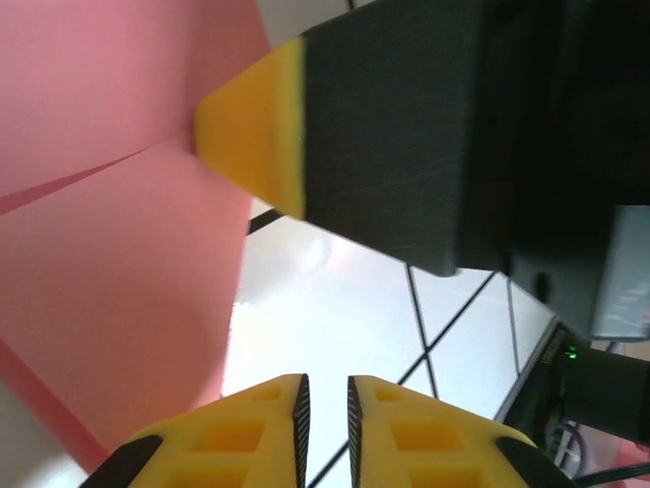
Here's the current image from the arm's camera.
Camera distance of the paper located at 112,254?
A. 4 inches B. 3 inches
A
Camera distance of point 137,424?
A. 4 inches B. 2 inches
A
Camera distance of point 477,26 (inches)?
3 inches.
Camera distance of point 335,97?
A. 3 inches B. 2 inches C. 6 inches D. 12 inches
A
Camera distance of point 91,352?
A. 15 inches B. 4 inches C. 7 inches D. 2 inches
B
